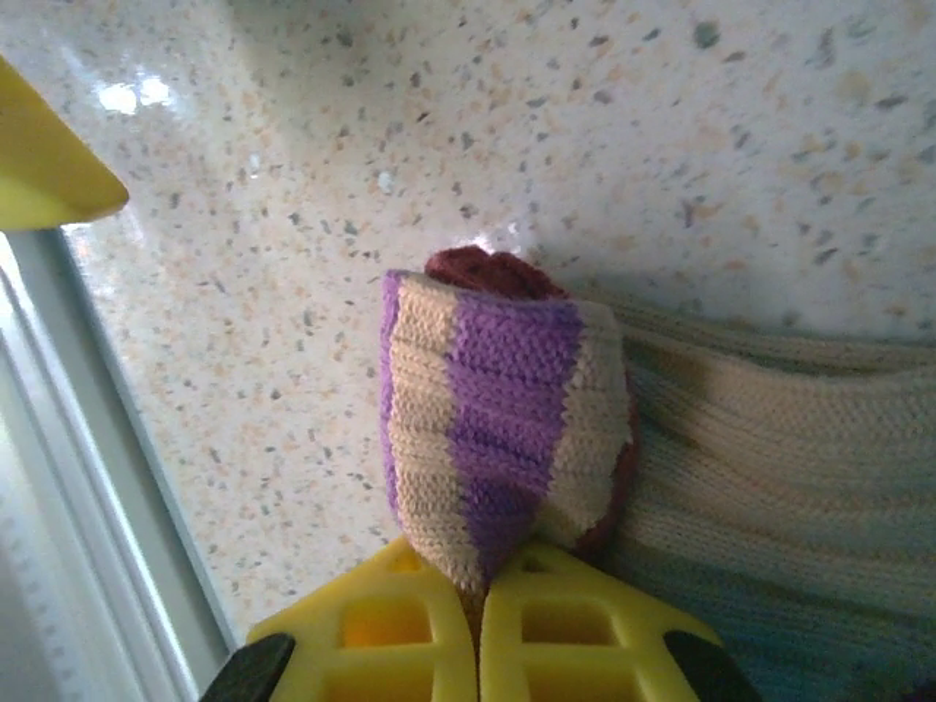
Could you tell me the width of the short roll at (497, 424)? Use millimetres. Answer in a sentence. -> In reality, the short roll at (497, 424) is 34 millimetres wide.
What depth does the camera see the short roll at (497, 424) at? Use millimetres. Answer in a sentence. -> The z-distance from the camera to the short roll at (497, 424) is 72 millimetres.
